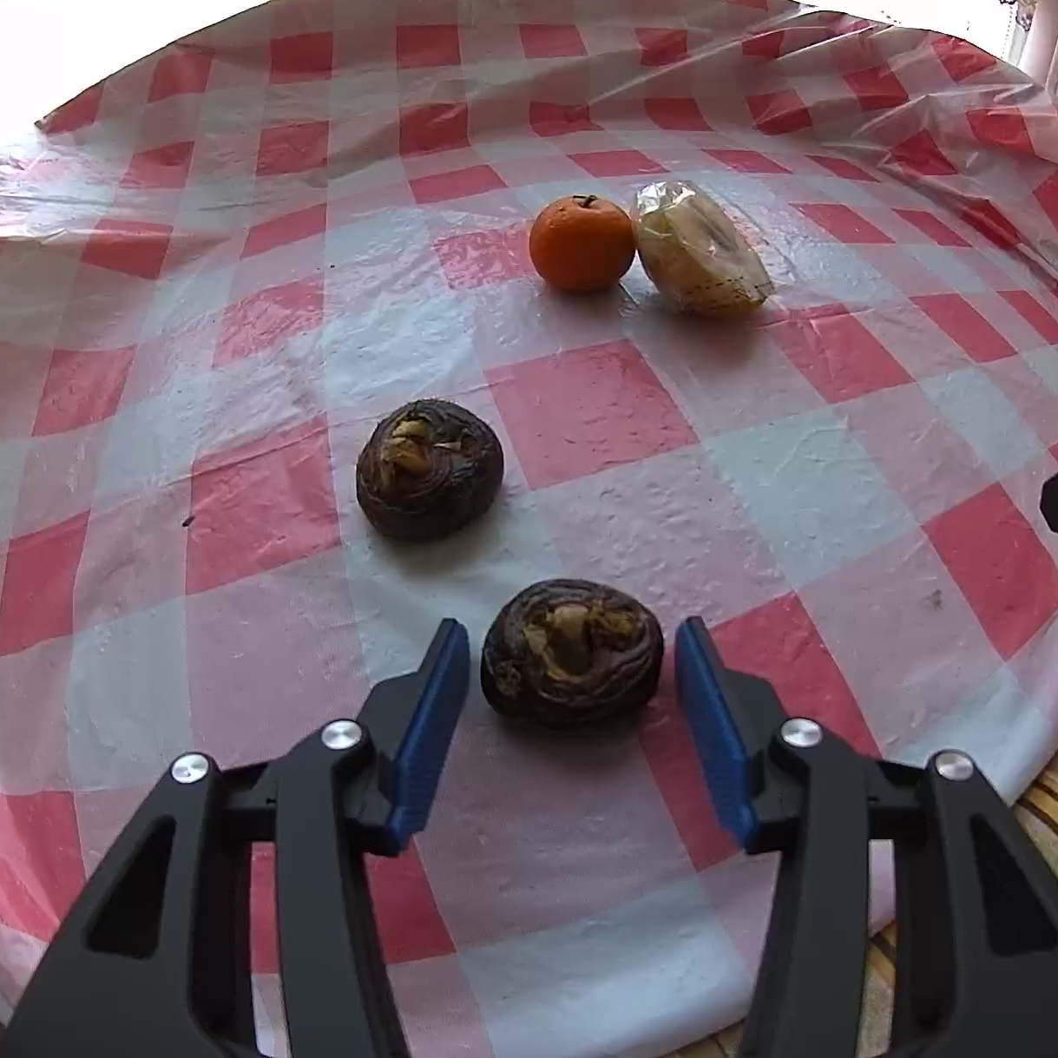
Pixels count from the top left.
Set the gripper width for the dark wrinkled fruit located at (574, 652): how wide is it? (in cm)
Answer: Approximately 3.8 centimetres
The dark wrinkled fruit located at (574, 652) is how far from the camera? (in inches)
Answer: Approximately 4.2 inches
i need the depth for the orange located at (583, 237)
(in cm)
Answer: Approximately 18.9 centimetres
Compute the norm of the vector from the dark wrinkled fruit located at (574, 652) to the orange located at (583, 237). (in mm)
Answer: Approximately 157 millimetres
